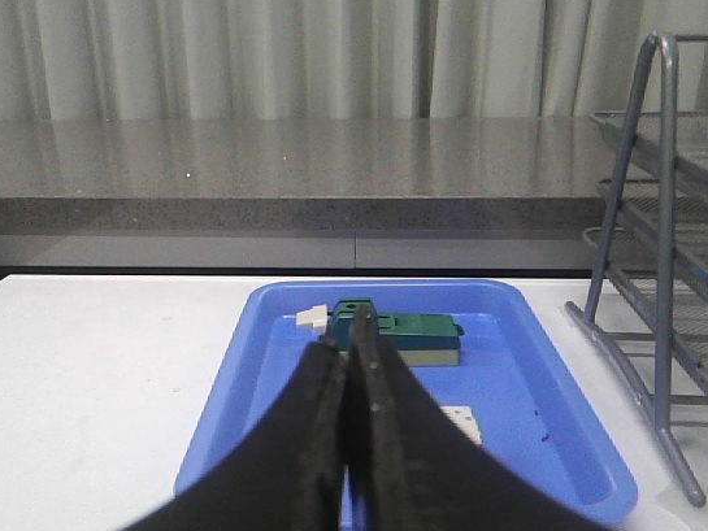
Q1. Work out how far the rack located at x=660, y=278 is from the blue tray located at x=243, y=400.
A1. approximately 12.1 in

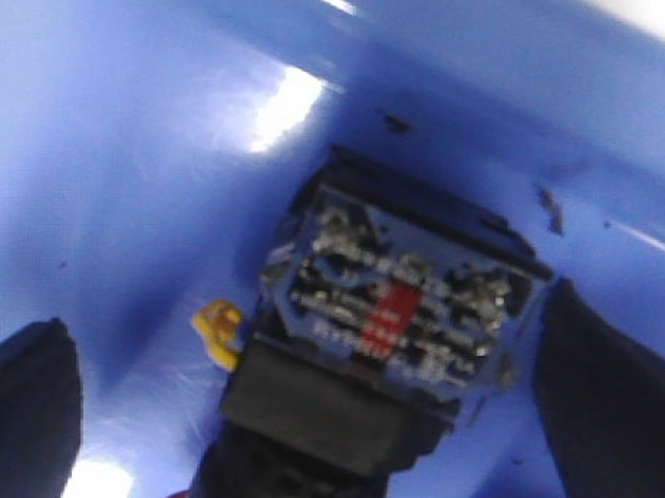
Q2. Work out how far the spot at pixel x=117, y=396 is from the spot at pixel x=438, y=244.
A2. approximately 2.9 in

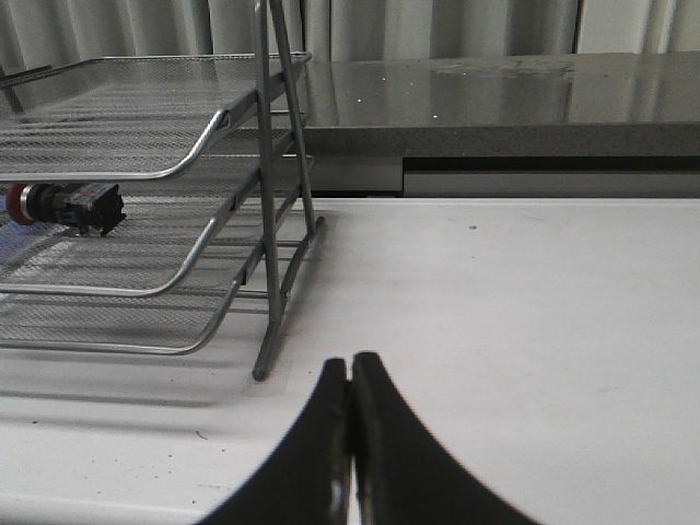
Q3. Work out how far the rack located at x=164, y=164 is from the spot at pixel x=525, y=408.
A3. approximately 11.1 in

